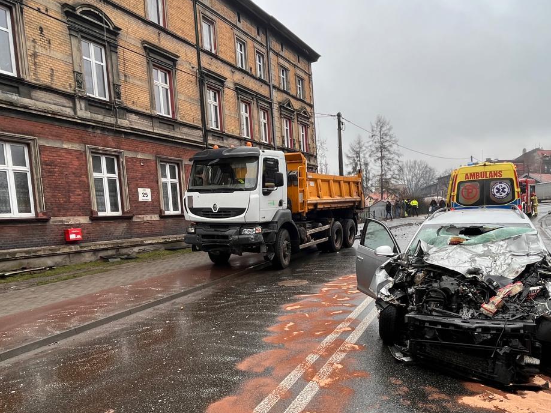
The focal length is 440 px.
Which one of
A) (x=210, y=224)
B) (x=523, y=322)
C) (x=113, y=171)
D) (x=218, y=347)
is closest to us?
(x=523, y=322)

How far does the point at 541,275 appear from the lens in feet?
13.6

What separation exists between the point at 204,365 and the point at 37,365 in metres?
2.07

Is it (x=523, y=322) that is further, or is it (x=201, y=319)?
(x=201, y=319)

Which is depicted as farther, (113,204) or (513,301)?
(113,204)

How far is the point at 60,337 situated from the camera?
621cm

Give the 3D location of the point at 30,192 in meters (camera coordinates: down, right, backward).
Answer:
(-0.31, -6.94, -13.04)

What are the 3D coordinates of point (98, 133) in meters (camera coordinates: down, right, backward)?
(-2.31, -5.78, -15.19)

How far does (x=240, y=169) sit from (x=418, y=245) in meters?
6.49

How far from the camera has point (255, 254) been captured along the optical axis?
15027 mm

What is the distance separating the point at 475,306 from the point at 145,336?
434 centimetres

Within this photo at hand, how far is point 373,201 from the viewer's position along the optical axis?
43418 mm

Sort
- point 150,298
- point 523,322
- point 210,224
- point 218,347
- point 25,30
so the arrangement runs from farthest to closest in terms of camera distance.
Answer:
point 25,30, point 210,224, point 150,298, point 218,347, point 523,322

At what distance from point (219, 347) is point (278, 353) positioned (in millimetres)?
825

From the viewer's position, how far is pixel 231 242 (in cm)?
1065

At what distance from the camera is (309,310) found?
6.88 m

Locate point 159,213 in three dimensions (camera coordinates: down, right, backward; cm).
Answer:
(35, -438, -1712)

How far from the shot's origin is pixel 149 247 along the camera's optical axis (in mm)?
16209

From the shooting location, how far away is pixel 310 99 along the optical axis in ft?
106

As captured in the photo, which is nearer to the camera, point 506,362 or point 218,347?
point 506,362

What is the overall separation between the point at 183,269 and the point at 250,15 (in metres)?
17.5

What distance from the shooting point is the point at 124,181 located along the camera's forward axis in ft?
52.2

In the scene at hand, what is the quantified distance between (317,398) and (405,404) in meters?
0.73
